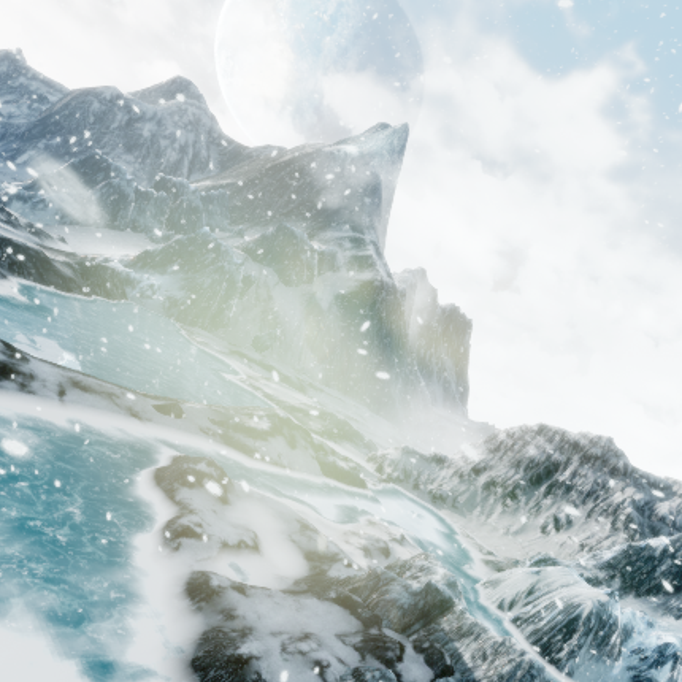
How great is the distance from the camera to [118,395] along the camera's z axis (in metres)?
10.7

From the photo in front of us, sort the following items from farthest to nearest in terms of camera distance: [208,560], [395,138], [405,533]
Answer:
[395,138], [405,533], [208,560]

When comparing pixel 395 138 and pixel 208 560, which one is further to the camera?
pixel 395 138

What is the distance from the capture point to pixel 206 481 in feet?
27.7

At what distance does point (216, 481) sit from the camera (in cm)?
868

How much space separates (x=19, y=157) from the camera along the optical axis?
75.7 meters

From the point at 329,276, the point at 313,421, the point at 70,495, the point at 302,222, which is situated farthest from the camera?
the point at 302,222

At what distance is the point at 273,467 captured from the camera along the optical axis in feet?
39.8

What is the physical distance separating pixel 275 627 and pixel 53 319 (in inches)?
532

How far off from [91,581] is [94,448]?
3456 millimetres

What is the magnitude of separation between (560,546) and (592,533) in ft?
4.10

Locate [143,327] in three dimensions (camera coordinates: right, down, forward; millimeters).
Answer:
(-9014, -629, 24506)

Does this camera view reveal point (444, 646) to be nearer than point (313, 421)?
Yes

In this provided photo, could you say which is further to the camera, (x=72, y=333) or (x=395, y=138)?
(x=395, y=138)

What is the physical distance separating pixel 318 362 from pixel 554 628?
29.0 metres

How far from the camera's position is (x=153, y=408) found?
11205 millimetres

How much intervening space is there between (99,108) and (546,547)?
90.2 m

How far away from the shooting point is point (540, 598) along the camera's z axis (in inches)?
408

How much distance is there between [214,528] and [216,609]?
1831mm

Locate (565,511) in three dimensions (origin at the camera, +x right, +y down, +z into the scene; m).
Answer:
(7.87, 5.96, 17.07)

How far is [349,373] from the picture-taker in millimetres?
39020

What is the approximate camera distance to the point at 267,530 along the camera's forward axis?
8.46m

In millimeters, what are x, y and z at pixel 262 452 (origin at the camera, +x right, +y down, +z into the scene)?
(-1798, 2638, 12226)
